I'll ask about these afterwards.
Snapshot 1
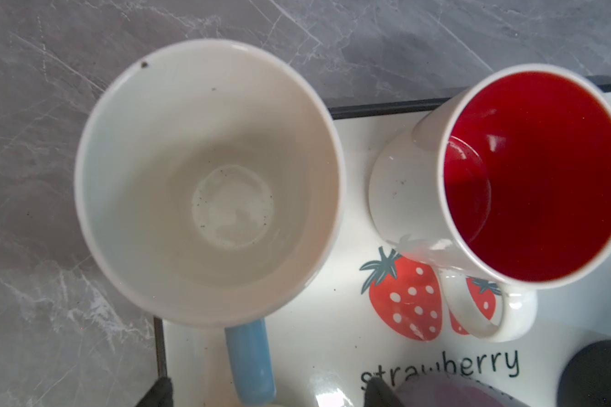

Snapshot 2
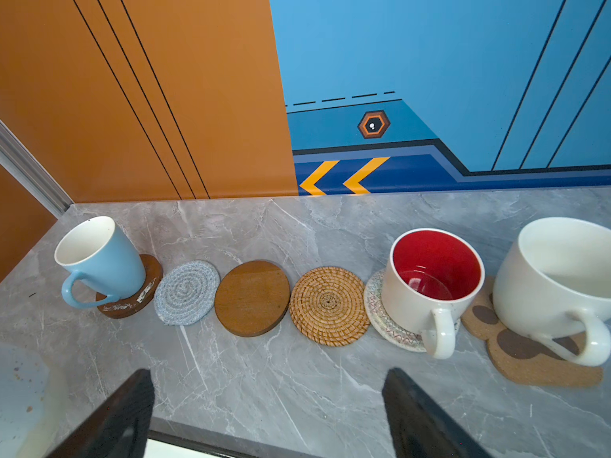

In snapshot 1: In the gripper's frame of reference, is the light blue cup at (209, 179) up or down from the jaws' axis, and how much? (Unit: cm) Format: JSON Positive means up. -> {"up_cm": 2.2}
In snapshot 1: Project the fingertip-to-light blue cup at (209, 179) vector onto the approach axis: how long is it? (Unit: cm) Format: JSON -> {"value_cm": 12.5}
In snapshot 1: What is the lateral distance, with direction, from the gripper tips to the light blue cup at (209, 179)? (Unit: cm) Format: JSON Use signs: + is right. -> {"right_cm": -3.7}
